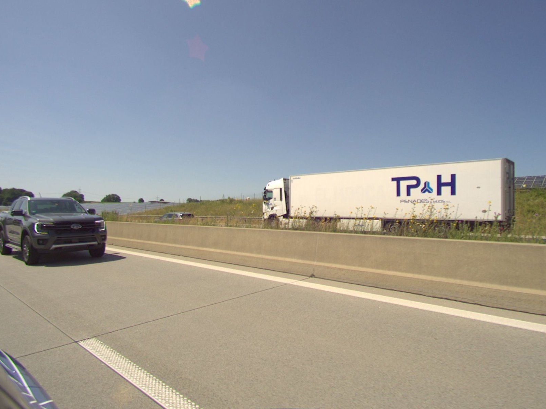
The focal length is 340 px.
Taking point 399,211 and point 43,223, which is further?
point 43,223

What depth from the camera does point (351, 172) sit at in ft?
69.7

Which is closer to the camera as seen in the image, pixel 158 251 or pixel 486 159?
pixel 158 251

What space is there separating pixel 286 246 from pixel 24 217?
1025 cm

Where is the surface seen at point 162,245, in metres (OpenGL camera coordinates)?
(-3.56, -1.30, -11.18)

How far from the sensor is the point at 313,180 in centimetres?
2330

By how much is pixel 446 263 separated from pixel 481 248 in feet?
1.82

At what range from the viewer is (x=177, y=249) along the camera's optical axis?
10.5m

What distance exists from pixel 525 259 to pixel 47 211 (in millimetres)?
15854

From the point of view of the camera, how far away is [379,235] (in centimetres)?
653

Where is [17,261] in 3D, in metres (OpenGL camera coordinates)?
(-7.29, -1.60, -10.11)

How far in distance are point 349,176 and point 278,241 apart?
14563mm

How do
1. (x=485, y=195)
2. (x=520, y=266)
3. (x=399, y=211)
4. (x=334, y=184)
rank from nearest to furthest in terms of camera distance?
(x=520, y=266) → (x=399, y=211) → (x=485, y=195) → (x=334, y=184)

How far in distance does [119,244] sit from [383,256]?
10836 millimetres

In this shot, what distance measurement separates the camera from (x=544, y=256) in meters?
4.45

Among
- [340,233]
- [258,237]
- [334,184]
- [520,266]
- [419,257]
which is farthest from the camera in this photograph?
[334,184]

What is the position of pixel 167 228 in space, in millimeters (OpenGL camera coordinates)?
(-3391, -766, -11175)

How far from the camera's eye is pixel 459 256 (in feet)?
16.9

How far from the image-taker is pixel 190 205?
61.0 meters

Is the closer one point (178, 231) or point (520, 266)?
point (520, 266)

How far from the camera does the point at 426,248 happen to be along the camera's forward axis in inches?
217

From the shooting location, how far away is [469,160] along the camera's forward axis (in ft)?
54.0

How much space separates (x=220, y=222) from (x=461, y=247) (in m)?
7.09
